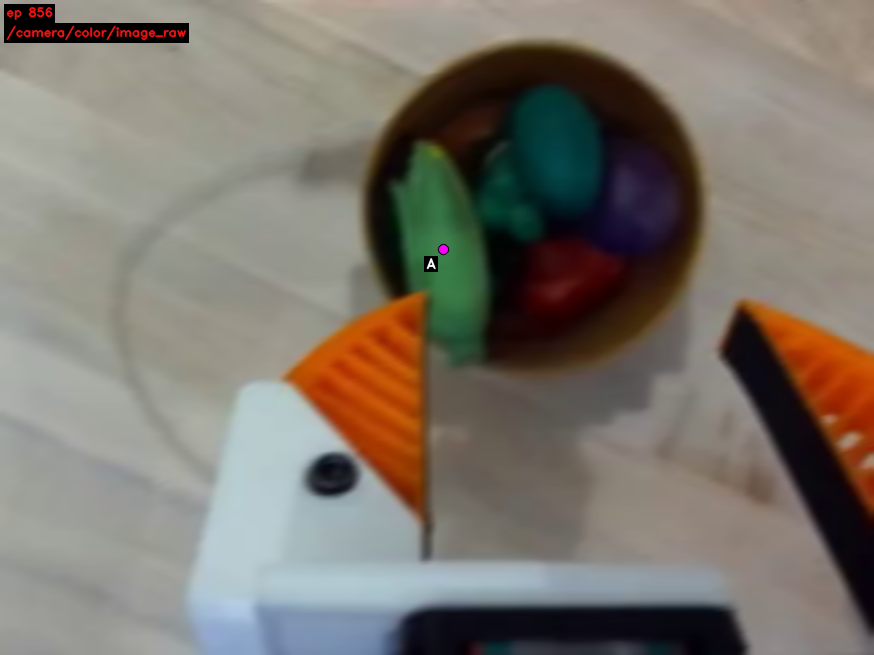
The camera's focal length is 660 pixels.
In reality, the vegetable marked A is 3.7 centimetres wide.
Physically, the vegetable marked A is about 10.4 centimetres in length.
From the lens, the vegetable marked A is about 28.3 centimetres away.
